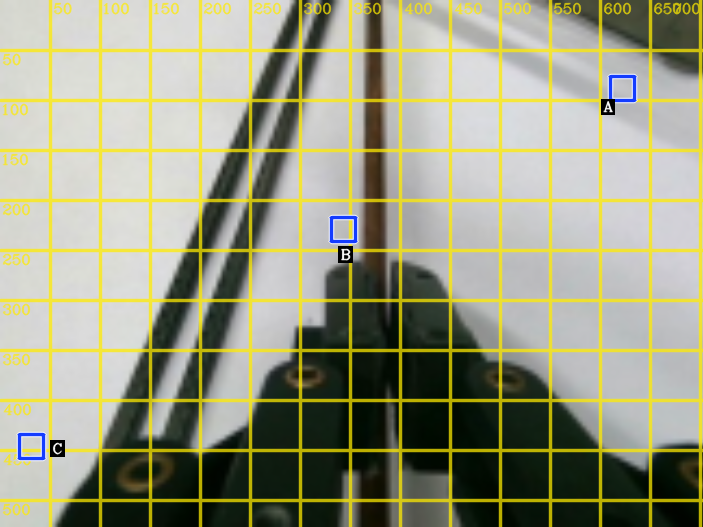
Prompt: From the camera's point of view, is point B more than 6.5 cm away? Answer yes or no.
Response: Yes

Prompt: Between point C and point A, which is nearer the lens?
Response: Point C

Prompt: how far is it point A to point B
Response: 10.2 cm

